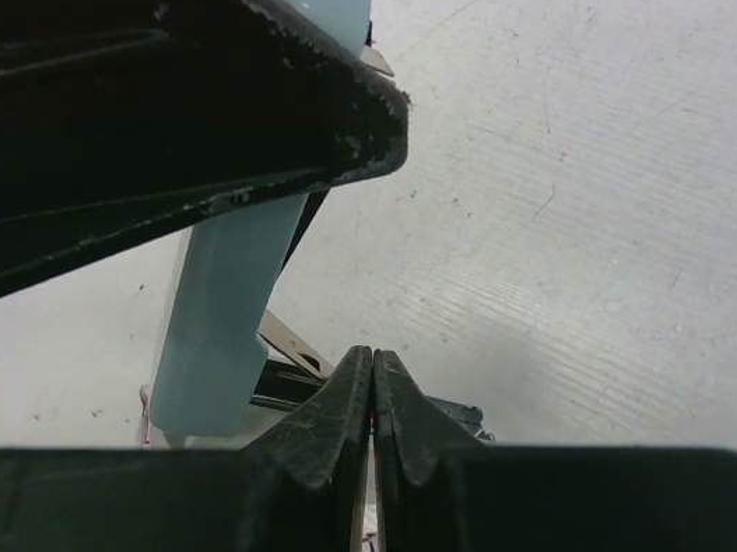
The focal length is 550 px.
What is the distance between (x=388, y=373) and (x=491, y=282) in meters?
0.155

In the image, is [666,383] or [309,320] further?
[309,320]

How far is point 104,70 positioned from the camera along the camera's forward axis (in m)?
0.066

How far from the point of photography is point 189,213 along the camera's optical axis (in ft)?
0.255

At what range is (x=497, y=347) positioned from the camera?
10.00 inches

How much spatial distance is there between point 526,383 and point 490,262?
0.061 metres

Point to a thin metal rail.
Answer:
(292,345)

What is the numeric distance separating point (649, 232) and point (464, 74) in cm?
13.3

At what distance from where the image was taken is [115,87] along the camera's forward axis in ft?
0.221

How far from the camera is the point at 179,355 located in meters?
0.113

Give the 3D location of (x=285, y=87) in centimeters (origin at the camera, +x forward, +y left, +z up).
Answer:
(7.3, 1.1, 2.5)

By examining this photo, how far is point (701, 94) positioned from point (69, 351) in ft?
1.276

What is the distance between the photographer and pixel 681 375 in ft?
0.726

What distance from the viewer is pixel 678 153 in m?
0.249

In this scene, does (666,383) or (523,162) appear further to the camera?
(523,162)

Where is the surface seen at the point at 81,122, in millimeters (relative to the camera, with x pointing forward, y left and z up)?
(68, 35, 19)

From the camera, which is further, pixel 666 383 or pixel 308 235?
pixel 308 235

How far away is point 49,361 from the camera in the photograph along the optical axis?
36.3cm
